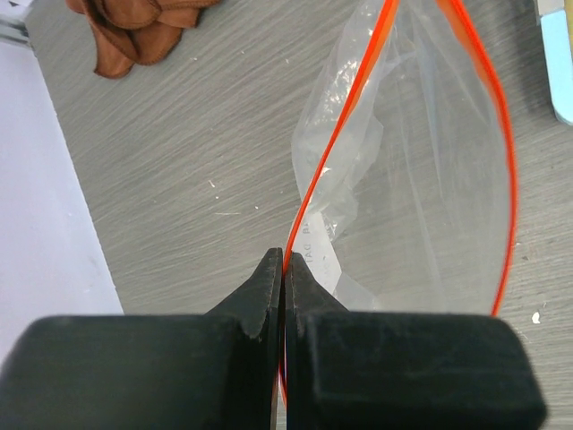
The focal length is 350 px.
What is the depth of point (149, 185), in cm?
46.6
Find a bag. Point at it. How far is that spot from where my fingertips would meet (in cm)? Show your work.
Where the fingertips would meet: at (281, 256), depth ≈ 14.9 cm
Bag: at (405, 160), depth ≈ 31.2 cm
Forward = object depth − fingertip depth = 31.2 − 14.9 = 16.3 cm
Right of the fingertips ≈ 10.8 cm
Down from the fingertips ≈ -6.7 cm
Total distance = √(forward² + right² + down²) = √(16.3² + 10.8² + (-6.7)²) = 20.7 cm
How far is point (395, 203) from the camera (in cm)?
32.2
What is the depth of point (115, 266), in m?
0.524
